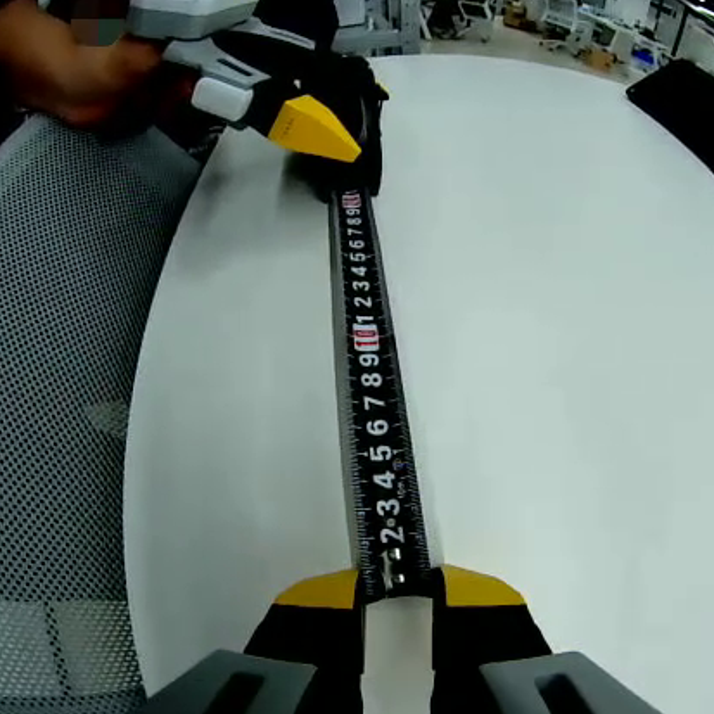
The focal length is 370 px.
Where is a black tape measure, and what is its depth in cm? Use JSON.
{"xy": [379, 459], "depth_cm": 12.4}
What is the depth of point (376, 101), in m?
0.185
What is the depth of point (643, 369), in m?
0.158
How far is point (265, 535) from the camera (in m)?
0.132
